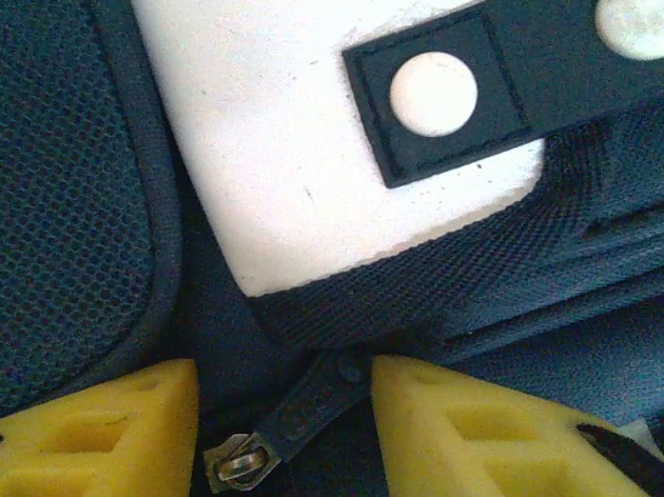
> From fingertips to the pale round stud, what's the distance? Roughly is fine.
6 centimetres
